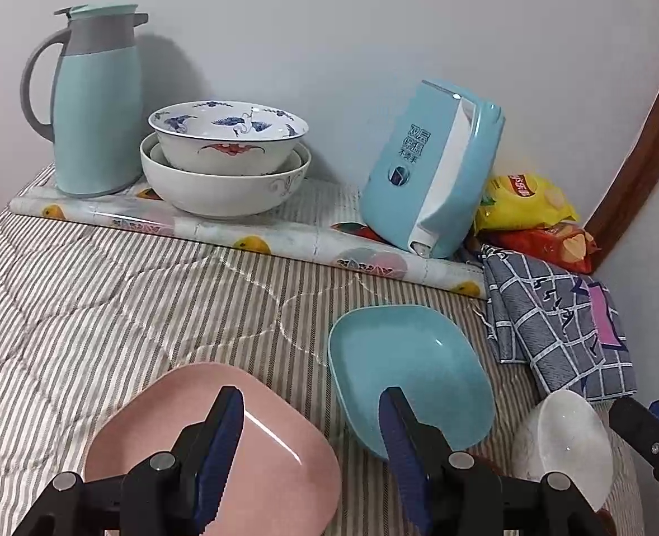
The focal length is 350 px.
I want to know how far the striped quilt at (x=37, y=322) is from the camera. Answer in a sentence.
Its depth is about 22.4 centimetres.

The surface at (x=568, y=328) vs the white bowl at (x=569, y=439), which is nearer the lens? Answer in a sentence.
The white bowl at (x=569, y=439) is the nearer one.

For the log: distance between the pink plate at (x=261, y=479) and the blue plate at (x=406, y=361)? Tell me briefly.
approx 16.3 centimetres

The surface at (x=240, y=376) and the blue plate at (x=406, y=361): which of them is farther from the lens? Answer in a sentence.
The blue plate at (x=406, y=361) is the farther one.

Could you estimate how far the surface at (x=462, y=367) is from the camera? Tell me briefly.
About 29.2 centimetres from the camera.

